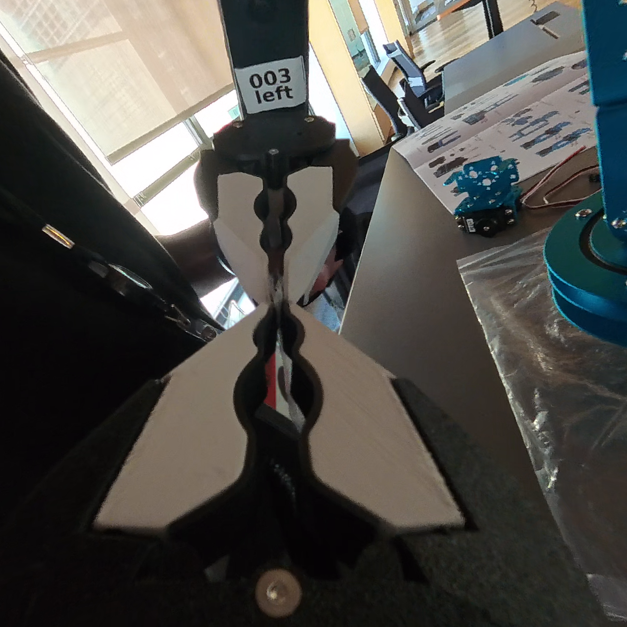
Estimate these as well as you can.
Query: please estimate depth for pixel (520,364)
In cm, please. Answer in JSON.
Result: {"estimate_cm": 26.9}
Query: please estimate depth for pixel (402,432)
In cm, please. Answer in JSON.
Result: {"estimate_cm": 8.1}
Query: please estimate depth for pixel (493,160)
In cm, please. Answer in JSON.
Result: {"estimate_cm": 39.8}
Query: please estimate depth for pixel (532,142)
In cm, please. Answer in JSON.
Result: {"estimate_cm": 52.3}
Query: please estimate depth for pixel (591,444)
In cm, please. Answer in JSON.
Result: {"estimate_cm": 20.9}
Query: please estimate depth for pixel (207,496)
In cm, please. Answer in JSON.
Result: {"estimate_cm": 6.4}
Query: How far into the scene is pixel (186,26), counting from the camera in cm? Answer in JSON.
Result: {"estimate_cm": 265.9}
